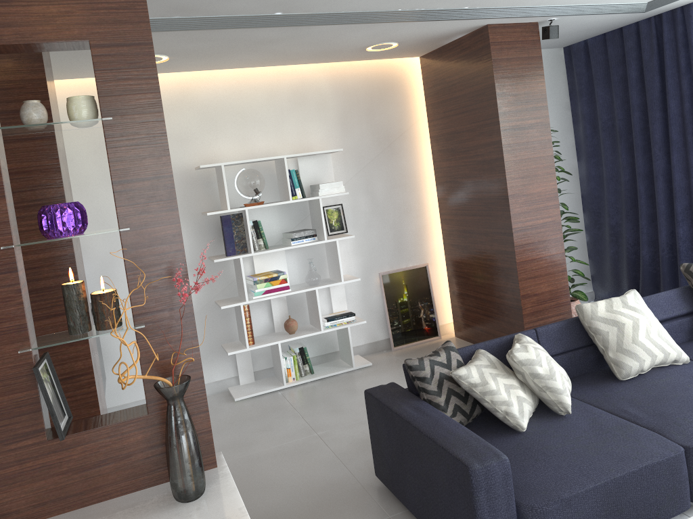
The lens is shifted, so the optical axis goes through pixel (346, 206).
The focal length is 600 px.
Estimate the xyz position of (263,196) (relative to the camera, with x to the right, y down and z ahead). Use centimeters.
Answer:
(-68, -8, 494)

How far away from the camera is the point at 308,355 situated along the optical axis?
5083 mm

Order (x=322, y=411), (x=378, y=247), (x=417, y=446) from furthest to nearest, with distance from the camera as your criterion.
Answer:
(x=378, y=247), (x=322, y=411), (x=417, y=446)

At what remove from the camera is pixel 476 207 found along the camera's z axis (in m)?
4.82

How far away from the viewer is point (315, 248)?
5102 millimetres

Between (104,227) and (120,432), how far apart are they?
118 inches

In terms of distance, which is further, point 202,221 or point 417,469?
point 202,221

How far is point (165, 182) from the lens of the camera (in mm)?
1811

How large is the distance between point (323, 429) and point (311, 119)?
250 centimetres

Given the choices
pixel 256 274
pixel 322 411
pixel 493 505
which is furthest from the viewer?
pixel 256 274

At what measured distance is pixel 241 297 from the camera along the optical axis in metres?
4.75

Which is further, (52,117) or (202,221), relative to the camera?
(202,221)

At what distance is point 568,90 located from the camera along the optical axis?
5.92 meters

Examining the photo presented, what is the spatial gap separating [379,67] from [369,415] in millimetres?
3221

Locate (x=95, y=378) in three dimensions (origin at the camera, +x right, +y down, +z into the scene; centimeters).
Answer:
(-122, 84, 290)

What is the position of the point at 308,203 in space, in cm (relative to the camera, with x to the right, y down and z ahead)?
(-32, -2, 508)

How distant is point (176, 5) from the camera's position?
296 centimetres

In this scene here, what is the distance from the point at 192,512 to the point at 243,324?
297 centimetres

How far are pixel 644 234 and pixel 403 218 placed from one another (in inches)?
83.6

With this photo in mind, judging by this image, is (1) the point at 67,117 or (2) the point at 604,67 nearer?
(1) the point at 67,117

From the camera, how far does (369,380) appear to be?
462 centimetres

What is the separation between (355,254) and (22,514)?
3.72 metres

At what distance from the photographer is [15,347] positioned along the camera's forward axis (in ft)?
5.47
